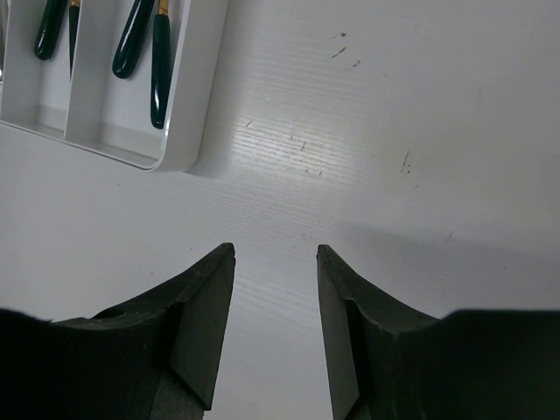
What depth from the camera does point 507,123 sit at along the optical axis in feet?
0.659

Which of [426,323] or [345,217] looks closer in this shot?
[426,323]

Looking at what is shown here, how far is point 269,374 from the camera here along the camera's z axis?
10.88 inches

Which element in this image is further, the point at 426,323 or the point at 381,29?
the point at 381,29

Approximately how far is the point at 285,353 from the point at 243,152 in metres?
0.160

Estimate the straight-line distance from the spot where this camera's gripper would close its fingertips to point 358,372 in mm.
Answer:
90

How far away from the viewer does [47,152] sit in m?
0.342

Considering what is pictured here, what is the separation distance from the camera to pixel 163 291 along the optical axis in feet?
0.299

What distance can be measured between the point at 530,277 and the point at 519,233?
28 mm

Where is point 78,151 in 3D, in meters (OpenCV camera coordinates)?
(-0.201, -0.053, 0.326)

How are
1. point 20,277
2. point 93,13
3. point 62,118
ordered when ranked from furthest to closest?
point 20,277 > point 62,118 > point 93,13

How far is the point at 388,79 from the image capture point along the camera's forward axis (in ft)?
0.729

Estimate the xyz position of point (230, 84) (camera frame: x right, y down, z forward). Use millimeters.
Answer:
(-44, -94, 263)

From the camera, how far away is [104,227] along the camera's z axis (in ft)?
1.063

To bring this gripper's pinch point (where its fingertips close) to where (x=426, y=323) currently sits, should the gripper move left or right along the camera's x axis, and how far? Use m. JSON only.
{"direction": "right", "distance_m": 0.033}

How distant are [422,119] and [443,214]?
0.204ft

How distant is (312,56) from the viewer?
23.8 cm

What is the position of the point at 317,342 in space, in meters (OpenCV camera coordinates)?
(0.022, 0.102, 0.258)

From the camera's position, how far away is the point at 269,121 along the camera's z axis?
0.833ft

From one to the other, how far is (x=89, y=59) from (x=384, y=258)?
0.282 m

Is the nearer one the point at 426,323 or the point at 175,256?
the point at 426,323

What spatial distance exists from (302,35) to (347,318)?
0.220 m

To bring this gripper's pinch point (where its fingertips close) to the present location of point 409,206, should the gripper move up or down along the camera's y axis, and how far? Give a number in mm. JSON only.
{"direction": "up", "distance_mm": 20}

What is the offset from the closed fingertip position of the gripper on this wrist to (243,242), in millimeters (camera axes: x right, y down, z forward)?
(-29, 9, 123)

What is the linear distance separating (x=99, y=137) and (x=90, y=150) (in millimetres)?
46

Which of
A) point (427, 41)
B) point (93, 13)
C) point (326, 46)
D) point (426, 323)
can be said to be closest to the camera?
point (426, 323)

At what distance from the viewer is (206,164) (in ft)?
0.908
